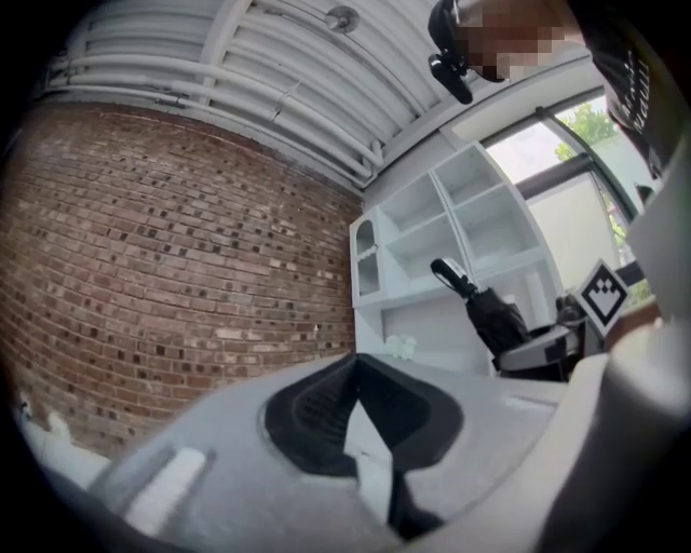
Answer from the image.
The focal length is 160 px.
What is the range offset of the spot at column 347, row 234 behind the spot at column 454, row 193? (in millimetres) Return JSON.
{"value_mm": 492}
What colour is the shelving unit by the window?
White
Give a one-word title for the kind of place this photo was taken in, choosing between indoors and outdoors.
Indoors
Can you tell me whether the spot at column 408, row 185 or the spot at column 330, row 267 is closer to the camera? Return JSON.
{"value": "spot at column 408, row 185"}
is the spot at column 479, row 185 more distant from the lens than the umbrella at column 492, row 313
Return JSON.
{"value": true}
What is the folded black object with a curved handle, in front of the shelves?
A folded umbrella
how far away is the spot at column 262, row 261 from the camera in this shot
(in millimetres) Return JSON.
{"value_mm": 828}
